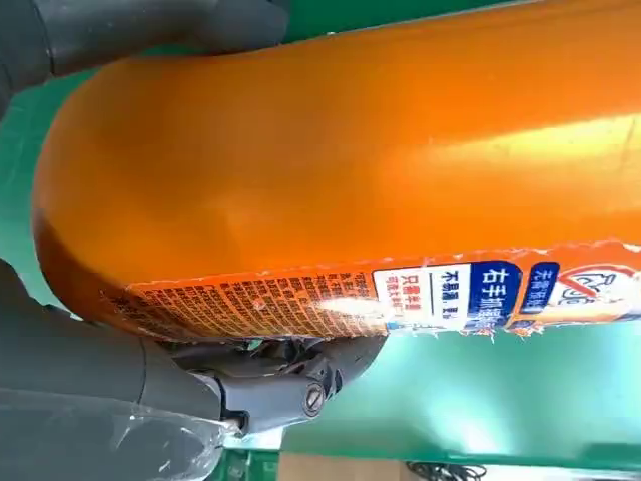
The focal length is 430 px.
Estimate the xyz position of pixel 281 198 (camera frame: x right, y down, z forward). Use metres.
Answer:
(-0.008, -0.008, 0.086)

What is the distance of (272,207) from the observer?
0.087 metres

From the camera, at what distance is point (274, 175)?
8.6 cm

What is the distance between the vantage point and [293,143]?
8.5 cm

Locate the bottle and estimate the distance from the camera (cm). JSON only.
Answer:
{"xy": [380, 191], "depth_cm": 8.3}

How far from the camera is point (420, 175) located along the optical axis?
81 mm

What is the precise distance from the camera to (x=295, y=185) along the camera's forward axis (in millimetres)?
85

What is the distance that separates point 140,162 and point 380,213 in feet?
0.168

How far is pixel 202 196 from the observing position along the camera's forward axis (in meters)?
0.088

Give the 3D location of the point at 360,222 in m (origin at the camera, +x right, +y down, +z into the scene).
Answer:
(0.007, -0.003, 0.086)

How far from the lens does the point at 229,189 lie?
8.7 centimetres

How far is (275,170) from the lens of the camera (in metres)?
0.086
